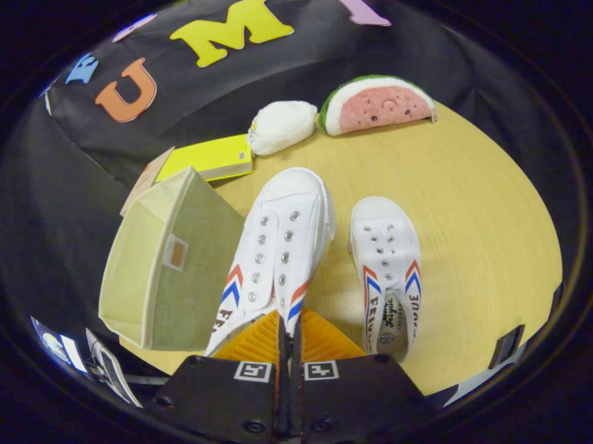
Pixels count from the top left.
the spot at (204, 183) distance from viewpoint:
27 centimetres
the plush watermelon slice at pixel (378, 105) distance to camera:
33 centimetres
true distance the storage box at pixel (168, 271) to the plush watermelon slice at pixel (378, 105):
50 centimetres
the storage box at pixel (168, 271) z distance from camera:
18 centimetres
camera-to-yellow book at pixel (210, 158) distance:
45 centimetres
